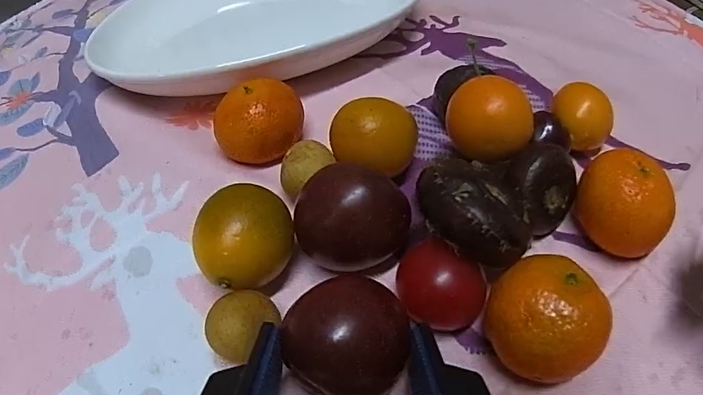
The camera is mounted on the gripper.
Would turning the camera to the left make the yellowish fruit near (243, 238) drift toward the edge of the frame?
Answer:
no
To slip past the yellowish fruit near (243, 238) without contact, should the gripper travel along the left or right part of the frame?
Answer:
right
